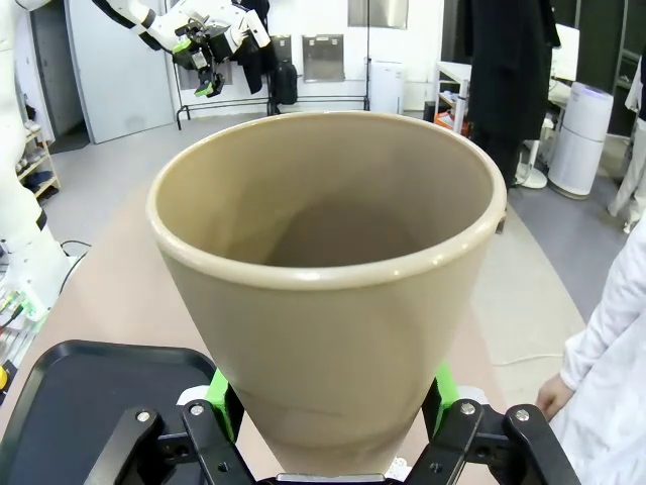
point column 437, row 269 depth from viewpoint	0.06 m.
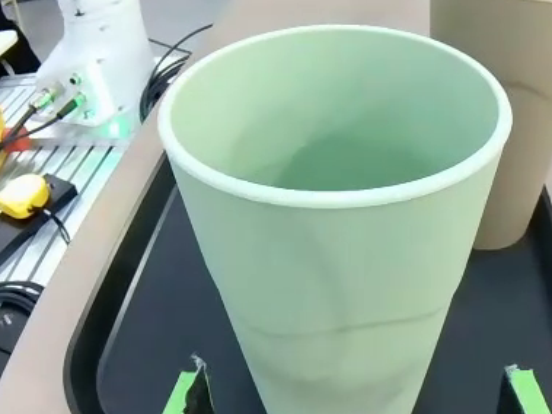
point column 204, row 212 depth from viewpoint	0.11 m.
